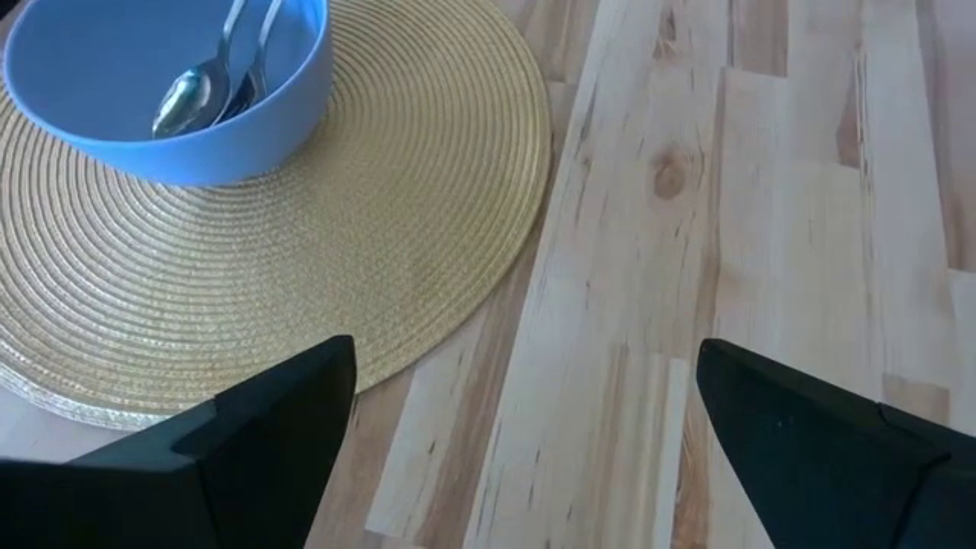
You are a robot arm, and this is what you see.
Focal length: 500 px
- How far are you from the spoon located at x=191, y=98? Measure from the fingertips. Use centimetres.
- 27 cm away.
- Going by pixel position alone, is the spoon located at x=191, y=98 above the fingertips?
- Yes.
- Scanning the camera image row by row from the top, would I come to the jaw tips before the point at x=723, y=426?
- Yes.
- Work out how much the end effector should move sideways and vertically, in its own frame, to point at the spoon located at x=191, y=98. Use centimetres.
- It's 18 cm left and 6 cm up in the gripper's frame.
